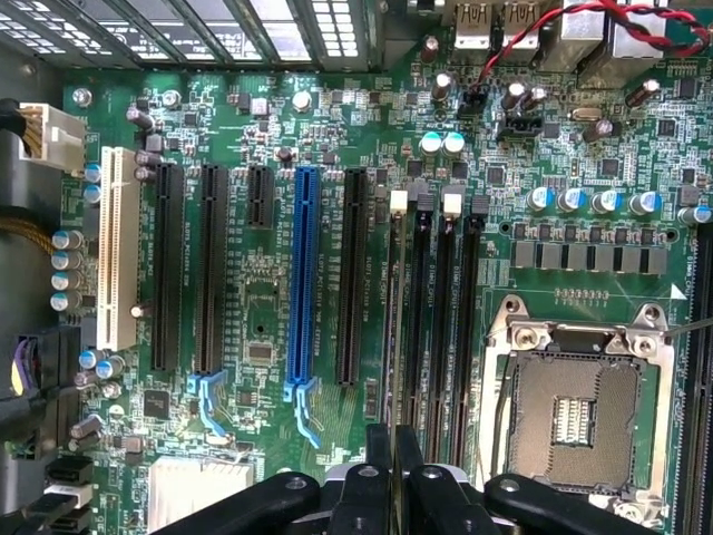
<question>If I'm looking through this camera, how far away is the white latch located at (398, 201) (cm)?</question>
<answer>about 16.9 cm</answer>
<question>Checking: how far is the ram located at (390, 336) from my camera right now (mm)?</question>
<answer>about 188 mm</answer>
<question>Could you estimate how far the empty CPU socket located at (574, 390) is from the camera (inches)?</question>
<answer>about 7.2 in</answer>
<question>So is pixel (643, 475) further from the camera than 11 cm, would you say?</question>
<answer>yep</answer>
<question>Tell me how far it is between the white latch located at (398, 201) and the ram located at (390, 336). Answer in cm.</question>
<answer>about 5.8 cm</answer>
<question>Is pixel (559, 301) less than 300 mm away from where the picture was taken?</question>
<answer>yep</answer>
